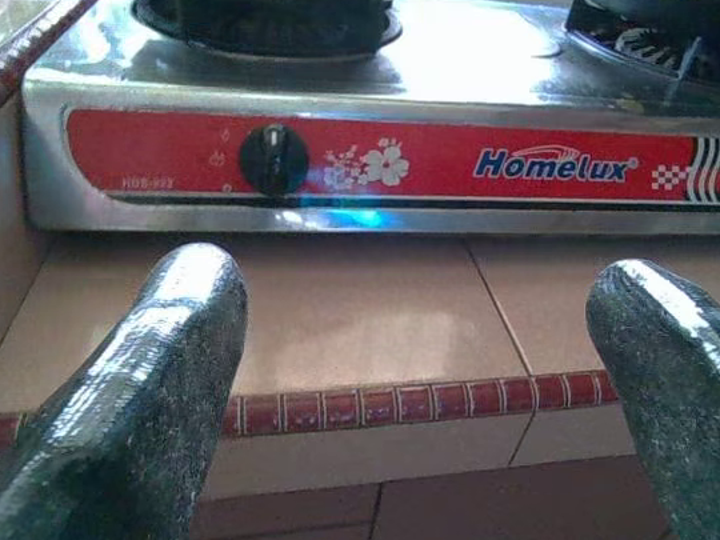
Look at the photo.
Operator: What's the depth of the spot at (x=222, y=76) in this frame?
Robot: approximately 32.6cm
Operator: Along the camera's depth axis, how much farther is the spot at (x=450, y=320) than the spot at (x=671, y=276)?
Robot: approximately 23.3cm
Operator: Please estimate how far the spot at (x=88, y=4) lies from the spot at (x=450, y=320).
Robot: approximately 36.4cm
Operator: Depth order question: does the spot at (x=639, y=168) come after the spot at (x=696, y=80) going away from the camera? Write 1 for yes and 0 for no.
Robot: 0
